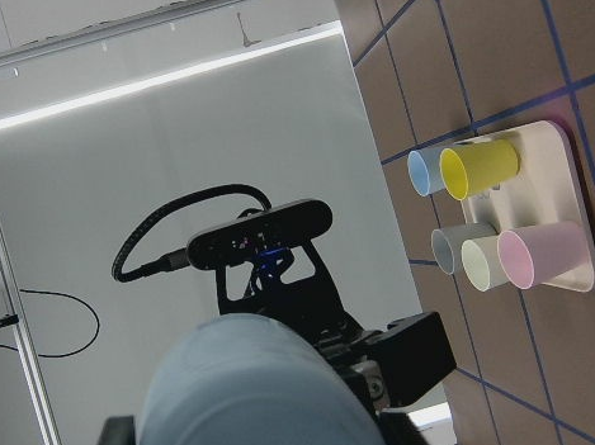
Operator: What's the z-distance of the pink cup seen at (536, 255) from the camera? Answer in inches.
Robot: 27.5 in.
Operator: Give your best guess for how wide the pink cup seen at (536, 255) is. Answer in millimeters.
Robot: 65 mm.
